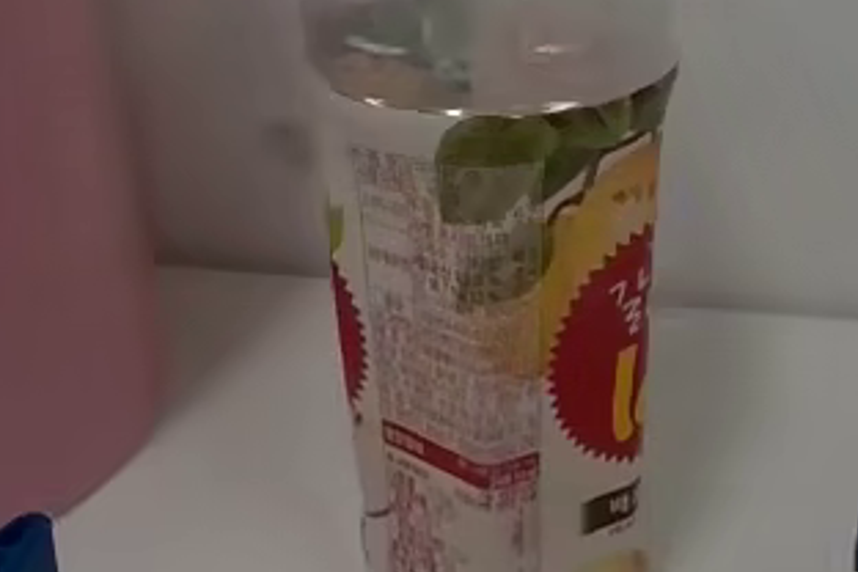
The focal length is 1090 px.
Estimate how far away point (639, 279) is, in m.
0.199
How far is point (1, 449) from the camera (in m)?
0.270
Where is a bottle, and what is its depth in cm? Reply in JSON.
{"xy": [490, 50], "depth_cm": 17.0}
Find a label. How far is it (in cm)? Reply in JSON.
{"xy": [490, 320], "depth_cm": 18.8}
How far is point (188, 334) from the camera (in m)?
0.362
